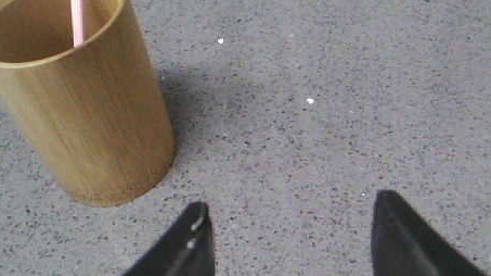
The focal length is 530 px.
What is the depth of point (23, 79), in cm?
24.4
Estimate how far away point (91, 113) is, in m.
0.27
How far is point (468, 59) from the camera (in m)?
0.41
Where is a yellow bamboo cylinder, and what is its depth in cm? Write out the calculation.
Pixel: (86, 103)
Opposite edges: (17, 123), (142, 39)
Size in the image = sqrt((142 - 17)**2 + (123 - 39)**2) = 151 px
Physical size ~ 7.5 cm
Distance from the camera = focal length * physical size / size in the image = 530 * 7.5 / 151 = 26.3 cm
